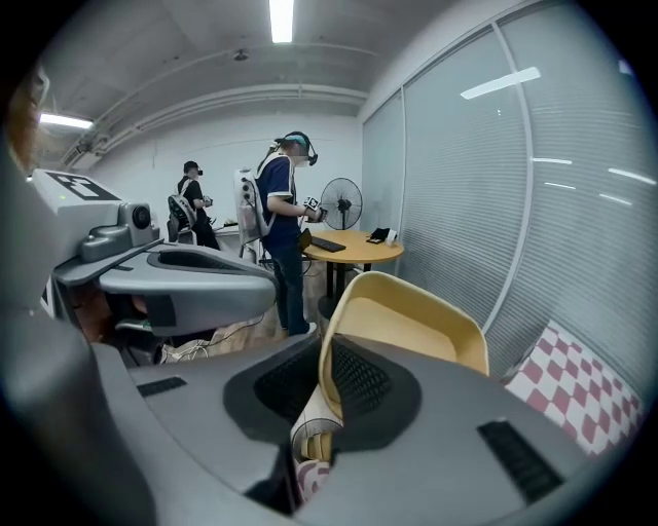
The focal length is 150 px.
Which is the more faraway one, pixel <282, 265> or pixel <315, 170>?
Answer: pixel <315, 170>
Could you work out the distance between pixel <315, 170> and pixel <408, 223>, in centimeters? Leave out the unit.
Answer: 169
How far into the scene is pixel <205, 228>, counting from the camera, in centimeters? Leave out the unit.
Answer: 163
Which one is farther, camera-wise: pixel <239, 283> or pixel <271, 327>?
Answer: pixel <271, 327>
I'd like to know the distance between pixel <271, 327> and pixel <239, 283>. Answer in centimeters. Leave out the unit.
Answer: 148
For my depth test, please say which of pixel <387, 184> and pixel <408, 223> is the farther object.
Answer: pixel <387, 184>
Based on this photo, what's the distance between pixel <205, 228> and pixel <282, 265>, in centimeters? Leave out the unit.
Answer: 149
